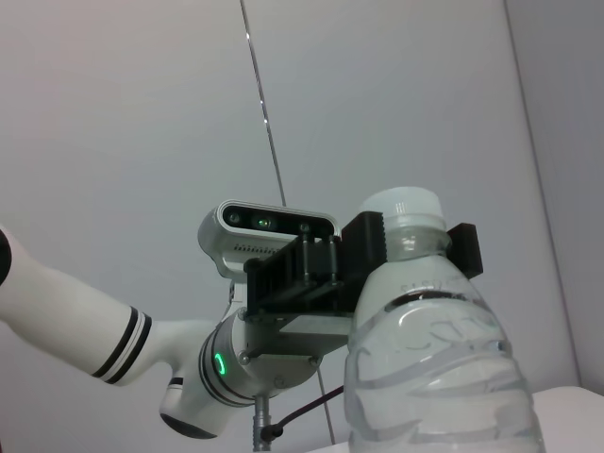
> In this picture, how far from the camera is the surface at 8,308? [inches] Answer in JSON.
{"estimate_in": 14.5}
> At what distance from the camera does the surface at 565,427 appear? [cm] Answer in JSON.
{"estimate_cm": 66.2}
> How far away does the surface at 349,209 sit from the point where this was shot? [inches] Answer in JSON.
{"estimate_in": 30.4}
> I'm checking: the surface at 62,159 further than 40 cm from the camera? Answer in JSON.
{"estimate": true}
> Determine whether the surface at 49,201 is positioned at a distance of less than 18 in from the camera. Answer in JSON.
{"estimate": false}
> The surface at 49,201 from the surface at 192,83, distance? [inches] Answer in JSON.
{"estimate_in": 9.1}
